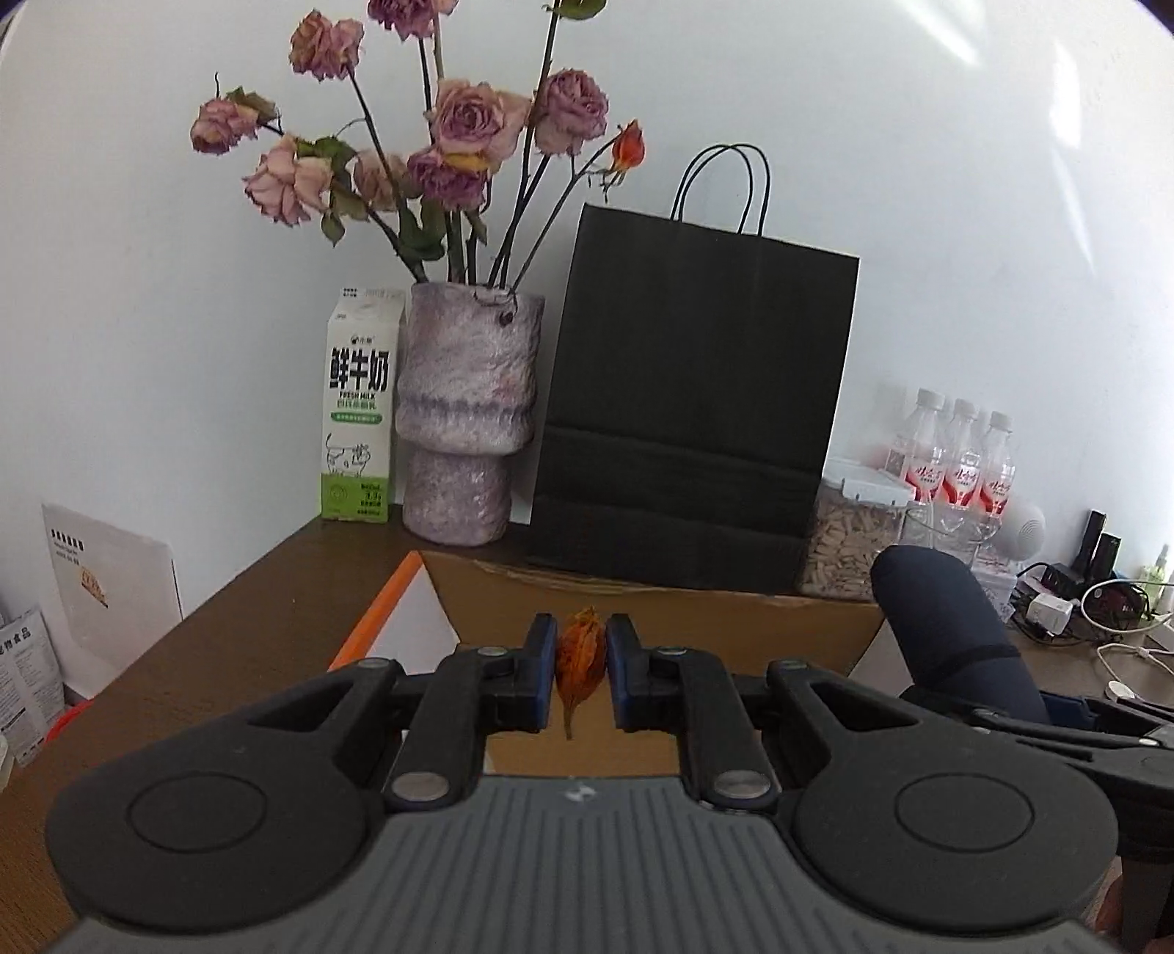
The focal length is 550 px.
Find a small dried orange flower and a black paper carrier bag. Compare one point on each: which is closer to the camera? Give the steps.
Small dried orange flower: at (580, 654), depth ≈ 12.9 cm
Black paper carrier bag: at (698, 412), depth ≈ 47.4 cm
Compare the depths: 12.9 < 47.4
Answer: small dried orange flower
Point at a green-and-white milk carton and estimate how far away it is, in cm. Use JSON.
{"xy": [360, 412], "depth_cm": 50.5}
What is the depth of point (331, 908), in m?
0.036
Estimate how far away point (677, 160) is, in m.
0.506
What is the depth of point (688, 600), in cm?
34.0
